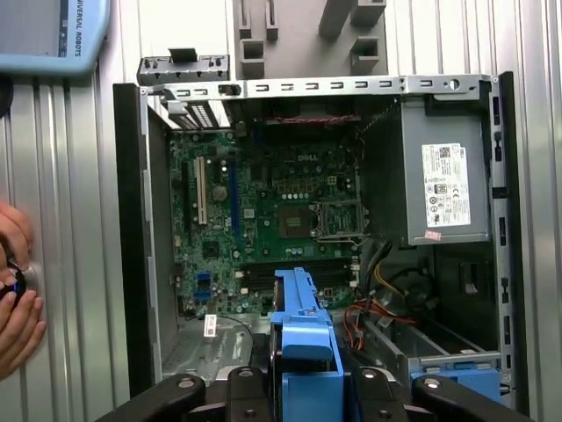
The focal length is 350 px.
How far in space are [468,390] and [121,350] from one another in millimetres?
475

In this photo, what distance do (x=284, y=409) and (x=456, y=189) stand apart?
0.282 metres

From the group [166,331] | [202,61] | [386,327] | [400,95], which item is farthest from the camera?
[386,327]

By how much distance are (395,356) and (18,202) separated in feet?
1.652

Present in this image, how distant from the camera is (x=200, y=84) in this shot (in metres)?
0.299

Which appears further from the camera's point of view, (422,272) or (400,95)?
(422,272)

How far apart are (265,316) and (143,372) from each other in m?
0.191

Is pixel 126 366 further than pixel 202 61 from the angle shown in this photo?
Yes

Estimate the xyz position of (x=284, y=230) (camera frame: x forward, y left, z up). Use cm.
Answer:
(45.5, -0.5, -2.0)

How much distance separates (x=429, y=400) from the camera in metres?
0.101

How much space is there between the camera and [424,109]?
1.064 feet

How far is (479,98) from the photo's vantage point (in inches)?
12.48

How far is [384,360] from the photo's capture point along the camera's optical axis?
1.251ft

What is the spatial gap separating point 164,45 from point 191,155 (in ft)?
0.533

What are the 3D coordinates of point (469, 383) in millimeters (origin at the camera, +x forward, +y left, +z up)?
(313, -171, -153)

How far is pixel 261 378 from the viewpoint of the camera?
10.8 centimetres

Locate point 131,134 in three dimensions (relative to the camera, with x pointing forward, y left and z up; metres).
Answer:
(0.296, 0.129, 0.070)

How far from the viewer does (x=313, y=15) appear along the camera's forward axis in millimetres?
472

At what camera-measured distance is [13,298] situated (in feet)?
1.389

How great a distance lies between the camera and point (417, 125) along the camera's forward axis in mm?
324

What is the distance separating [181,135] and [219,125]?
0.172ft

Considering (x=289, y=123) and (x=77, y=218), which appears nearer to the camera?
(x=289, y=123)

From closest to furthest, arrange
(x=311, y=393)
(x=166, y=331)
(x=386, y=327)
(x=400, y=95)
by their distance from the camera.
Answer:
(x=311, y=393)
(x=400, y=95)
(x=166, y=331)
(x=386, y=327)
